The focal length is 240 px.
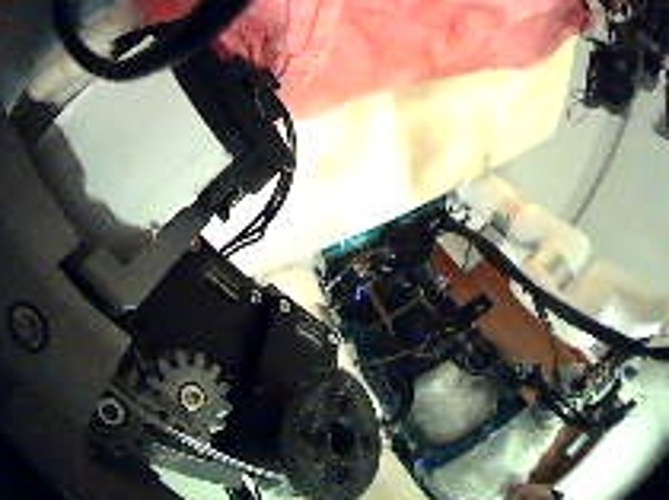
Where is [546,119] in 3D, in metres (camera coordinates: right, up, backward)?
(0.551, 0.278, -0.416)

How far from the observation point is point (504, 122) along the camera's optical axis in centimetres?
35.9

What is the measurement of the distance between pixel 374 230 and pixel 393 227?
0.052 m

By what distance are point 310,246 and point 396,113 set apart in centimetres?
24.8

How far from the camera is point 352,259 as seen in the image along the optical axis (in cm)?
58.1

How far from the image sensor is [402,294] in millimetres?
860

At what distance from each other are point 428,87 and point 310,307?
1.189ft

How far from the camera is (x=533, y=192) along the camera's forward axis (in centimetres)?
108.5

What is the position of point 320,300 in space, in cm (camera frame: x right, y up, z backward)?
(-2.3, -8.5, -41.4)

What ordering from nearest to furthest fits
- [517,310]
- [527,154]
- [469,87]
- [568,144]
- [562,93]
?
[469,87]
[562,93]
[568,144]
[527,154]
[517,310]

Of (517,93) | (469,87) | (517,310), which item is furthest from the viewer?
(517,310)

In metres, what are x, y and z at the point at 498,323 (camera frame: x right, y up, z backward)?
(1.027, -0.559, -1.424)

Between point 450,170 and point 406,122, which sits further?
point 450,170

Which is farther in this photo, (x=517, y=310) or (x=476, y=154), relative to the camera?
(x=517, y=310)

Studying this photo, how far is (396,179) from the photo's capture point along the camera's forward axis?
0.359 m

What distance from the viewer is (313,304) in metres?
0.398

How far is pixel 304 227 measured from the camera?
1.199 feet

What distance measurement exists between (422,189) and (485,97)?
19.7 cm

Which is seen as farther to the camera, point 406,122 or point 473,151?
point 473,151

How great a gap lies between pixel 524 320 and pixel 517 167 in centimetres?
99.4

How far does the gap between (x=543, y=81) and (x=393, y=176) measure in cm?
42.1

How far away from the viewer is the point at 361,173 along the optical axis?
0.323m

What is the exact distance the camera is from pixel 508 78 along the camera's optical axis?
27.8 cm
